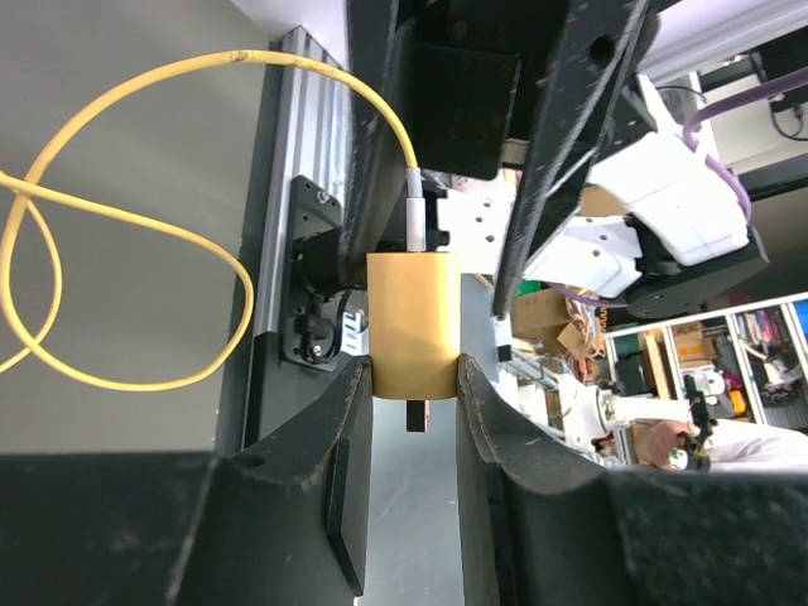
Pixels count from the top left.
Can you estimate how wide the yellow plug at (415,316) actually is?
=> 2.6 centimeters.
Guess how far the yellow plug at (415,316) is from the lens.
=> 13.6 centimeters.
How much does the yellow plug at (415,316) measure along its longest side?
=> 4.1 centimeters.
